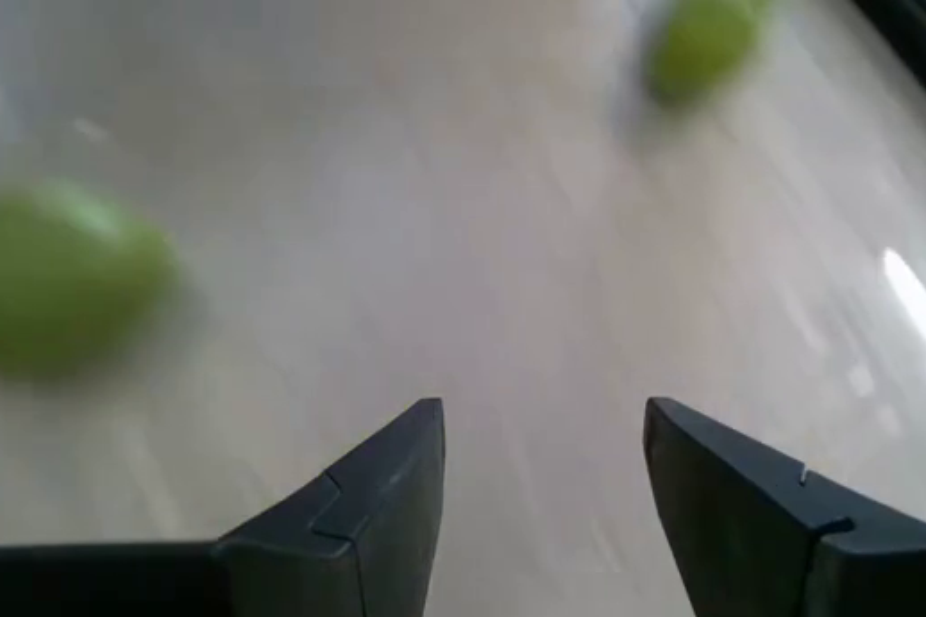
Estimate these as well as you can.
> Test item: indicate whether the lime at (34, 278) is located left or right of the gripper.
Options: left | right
left
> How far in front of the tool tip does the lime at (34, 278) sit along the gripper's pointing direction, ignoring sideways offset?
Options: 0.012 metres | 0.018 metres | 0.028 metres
0.028 metres
